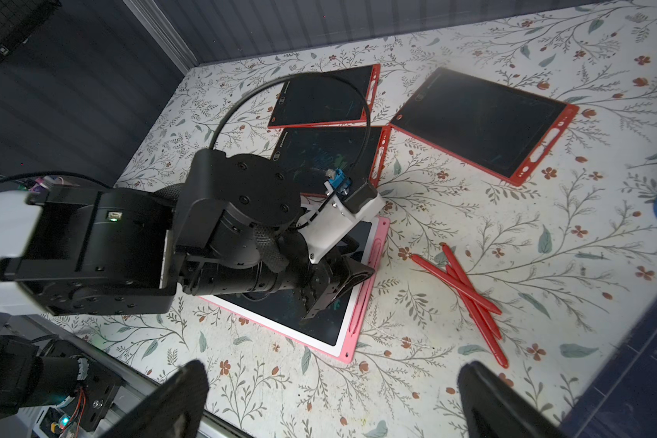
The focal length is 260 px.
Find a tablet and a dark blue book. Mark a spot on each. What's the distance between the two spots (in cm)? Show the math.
Tablet: pixel (489, 123), depth ≈ 38.9 cm
Dark blue book: pixel (646, 413), depth ≈ 21.7 cm
Offset in the image plane ≈ 29.2 cm
Depth offset = 38.9 - 21.7 = 17.2 cm
Total distance = √(offset in the image plane² + depth offset²) = √(29.2² + 17.2²) = 33.9 cm
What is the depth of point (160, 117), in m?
0.72
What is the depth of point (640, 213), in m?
0.29
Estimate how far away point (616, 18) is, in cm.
39.9
